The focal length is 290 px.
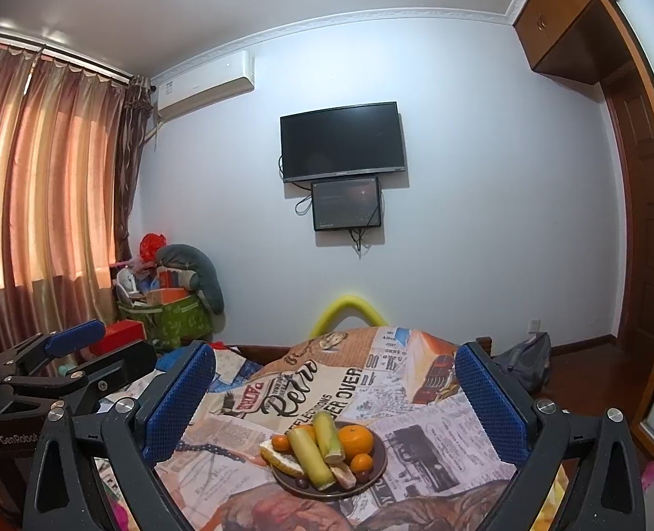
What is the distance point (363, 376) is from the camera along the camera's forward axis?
732mm

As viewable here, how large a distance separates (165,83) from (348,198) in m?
1.813

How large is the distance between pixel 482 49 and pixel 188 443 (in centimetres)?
246.4

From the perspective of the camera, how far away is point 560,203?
1.398m

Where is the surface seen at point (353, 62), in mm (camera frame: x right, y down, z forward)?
(169, -1343, 1551)

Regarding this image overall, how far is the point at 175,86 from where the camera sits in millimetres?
1694

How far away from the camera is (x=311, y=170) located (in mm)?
1627

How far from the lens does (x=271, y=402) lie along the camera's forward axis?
60.9 centimetres

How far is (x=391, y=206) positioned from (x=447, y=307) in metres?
0.708

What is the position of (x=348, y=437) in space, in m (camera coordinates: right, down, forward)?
(0.033, 0.279, 0.408)

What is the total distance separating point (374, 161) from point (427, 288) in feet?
2.678

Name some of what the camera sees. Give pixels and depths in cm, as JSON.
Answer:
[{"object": "dark round plate", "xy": [382, 457], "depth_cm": 39.1}, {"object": "black wall-mounted television", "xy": [343, 141], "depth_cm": 157.2}]

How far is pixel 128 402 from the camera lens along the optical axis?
0.071m

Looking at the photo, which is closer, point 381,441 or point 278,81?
point 381,441

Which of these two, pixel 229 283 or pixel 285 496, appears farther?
pixel 229 283

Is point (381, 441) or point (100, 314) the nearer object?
point (381, 441)

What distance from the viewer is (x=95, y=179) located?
1.482m

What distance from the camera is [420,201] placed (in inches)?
62.97
